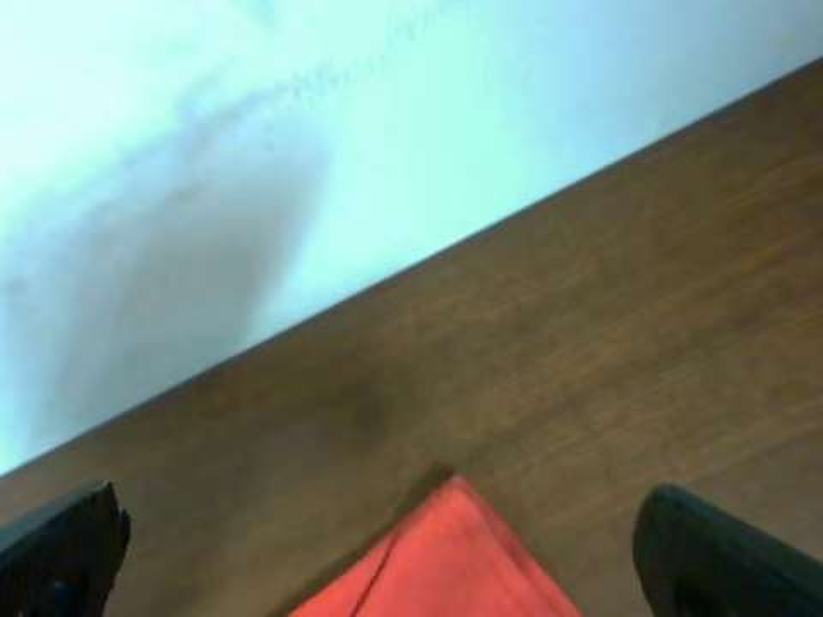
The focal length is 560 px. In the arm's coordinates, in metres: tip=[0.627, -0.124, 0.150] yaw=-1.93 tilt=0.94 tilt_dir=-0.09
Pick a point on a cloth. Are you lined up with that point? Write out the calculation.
Cloth: at (450, 566)
Going straight down, the gripper lands at: (502, 554)
Offset right in the image ≈ -0.022 m
Offset up in the image ≈ -0.004 m
Image right, in the arm's axes = (cos(yaw), sin(yaw)) = (cos(-1.93), sin(-1.93)) = (-0.352, -0.936)
Image up, in the arm's axes = (-sin(yaw), cos(yaw)) = (0.936, -0.352)
Move = offset right × image right + offset up × image up = -0.022 × (-0.352, -0.936) + (-0.004) × (0.936, -0.352) = (0.004, 0.022) m
Target = tip + move = (0.627, -0.124) + (0.004, 0.022) = (0.631, -0.102) m
Distance to move = √(0.004² + 0.022²) = 0.022 m
Lined up (within 0.02 m)? 0.022 ≥ 0.02, so no
